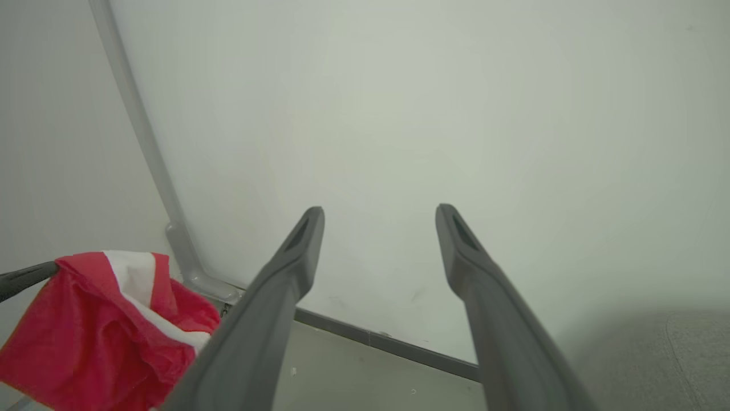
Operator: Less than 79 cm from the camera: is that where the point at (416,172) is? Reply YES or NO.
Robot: YES
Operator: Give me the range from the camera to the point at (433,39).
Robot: ~31.8 cm
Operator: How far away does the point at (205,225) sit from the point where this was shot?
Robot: ~67.7 cm
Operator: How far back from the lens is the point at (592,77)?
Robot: ~27.4 cm
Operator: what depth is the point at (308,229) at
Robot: ~9.7 cm
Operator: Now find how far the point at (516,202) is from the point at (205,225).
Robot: ~66.2 cm
